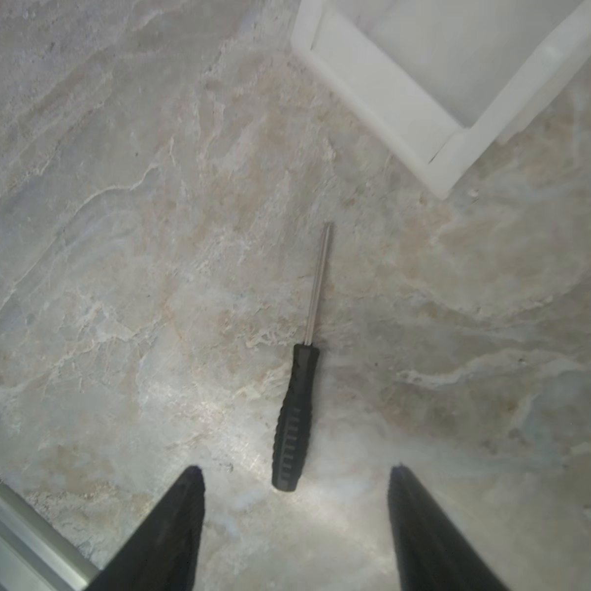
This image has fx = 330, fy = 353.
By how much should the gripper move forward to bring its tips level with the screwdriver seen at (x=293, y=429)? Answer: 7.2 centimeters.
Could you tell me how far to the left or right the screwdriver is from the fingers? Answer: Left 1.0 centimeters.
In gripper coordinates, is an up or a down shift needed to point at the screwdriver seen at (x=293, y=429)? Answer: Down.
